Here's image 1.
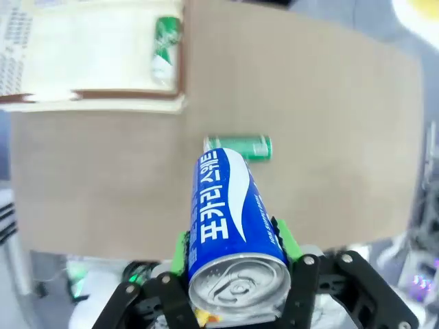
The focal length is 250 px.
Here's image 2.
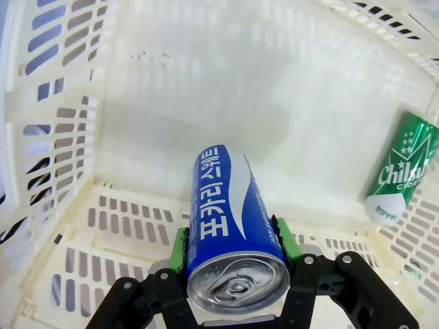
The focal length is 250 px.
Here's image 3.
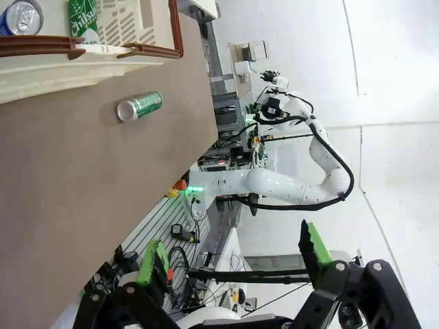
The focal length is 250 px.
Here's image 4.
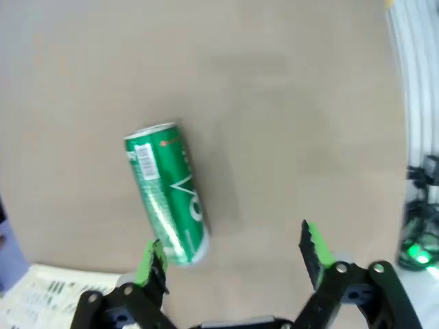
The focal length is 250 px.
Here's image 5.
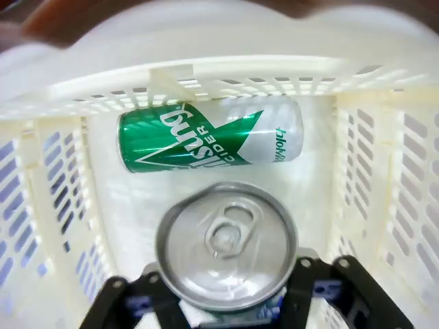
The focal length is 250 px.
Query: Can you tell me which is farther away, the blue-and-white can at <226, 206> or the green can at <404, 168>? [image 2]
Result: the green can
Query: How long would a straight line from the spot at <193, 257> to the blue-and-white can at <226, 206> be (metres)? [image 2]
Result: about 0.035 metres
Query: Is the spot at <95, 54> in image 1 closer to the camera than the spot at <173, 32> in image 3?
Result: nope
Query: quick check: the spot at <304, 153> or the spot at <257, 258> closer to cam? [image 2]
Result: the spot at <257, 258>
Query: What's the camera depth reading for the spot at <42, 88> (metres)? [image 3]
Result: about 0.277 metres
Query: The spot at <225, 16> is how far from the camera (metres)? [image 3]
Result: about 3.744 metres
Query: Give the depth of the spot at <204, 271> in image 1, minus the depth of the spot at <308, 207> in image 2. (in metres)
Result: -0.159 metres
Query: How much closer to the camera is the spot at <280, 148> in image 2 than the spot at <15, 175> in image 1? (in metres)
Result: 0.202 metres
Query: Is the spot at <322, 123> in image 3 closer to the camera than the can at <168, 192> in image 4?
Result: nope
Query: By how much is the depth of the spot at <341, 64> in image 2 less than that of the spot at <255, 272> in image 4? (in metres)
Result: 0.077 metres
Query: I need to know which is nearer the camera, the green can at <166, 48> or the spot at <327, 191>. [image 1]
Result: the green can at <166, 48>
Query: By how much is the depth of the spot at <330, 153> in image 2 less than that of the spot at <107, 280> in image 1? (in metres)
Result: 0.351 metres
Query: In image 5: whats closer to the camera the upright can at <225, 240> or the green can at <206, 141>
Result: the upright can
